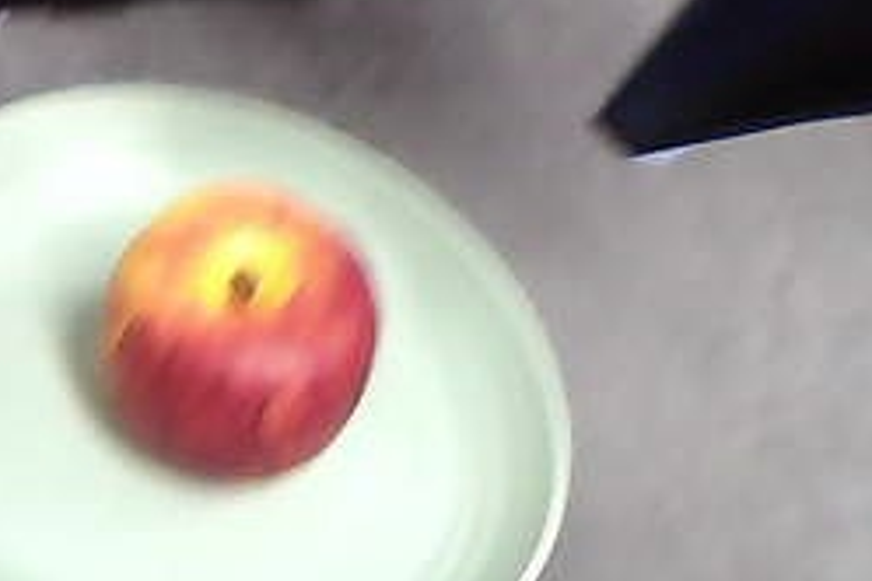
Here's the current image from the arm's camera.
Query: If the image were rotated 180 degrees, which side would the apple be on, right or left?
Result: Right.
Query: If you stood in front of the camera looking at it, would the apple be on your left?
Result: No.
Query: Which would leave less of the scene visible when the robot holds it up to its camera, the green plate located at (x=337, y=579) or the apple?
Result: The green plate.
